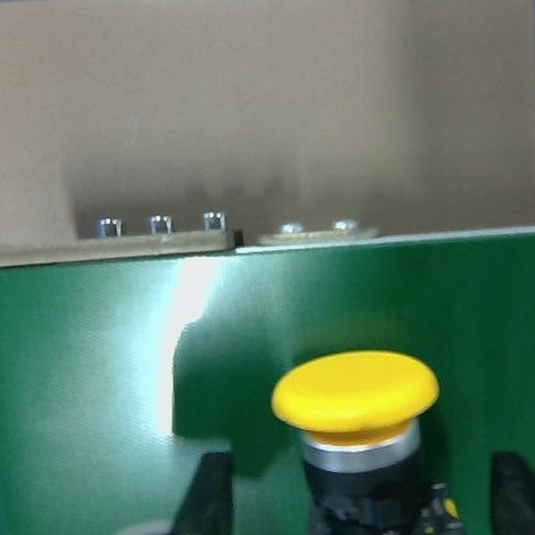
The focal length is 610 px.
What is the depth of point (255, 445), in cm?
18.1
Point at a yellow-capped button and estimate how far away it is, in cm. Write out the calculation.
Location: (356, 391)
Endpoints: (271, 397), (439, 387)
Size in the image = sqrt((439 - 271)^2 + (397 - 387)^2) = 168 px
Physical size ≈ 4.3 cm
Depth = focal length * physical size / size in the image = 610 * 4.3 / 168 = 15.6 cm
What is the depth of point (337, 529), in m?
0.154
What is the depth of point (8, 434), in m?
0.178
